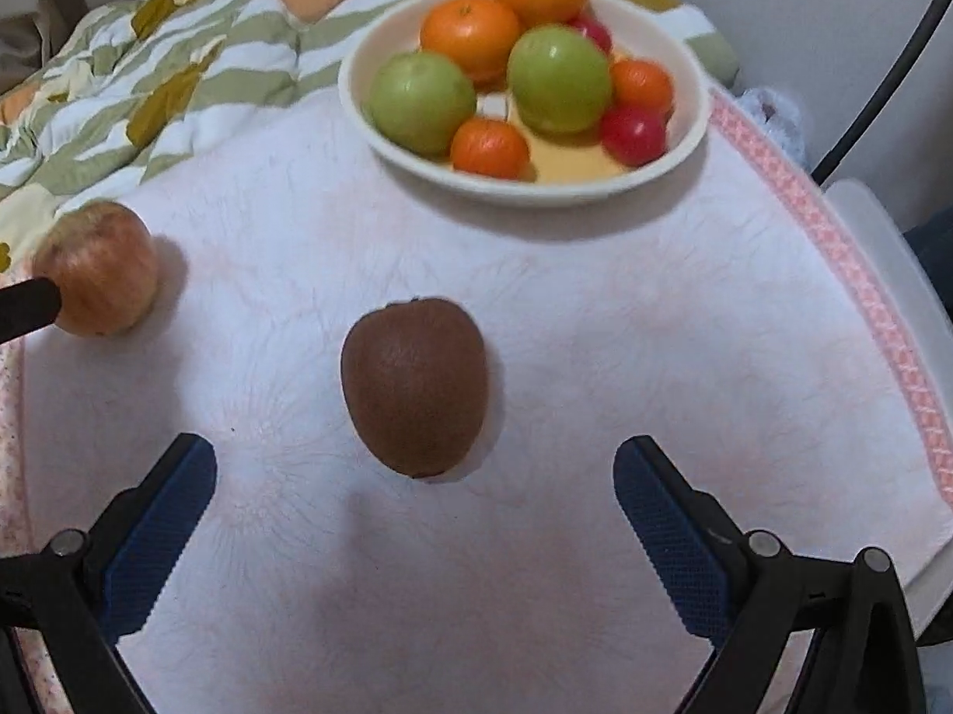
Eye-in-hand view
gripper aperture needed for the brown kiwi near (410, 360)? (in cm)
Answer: Looks like 4.9 centimeters.
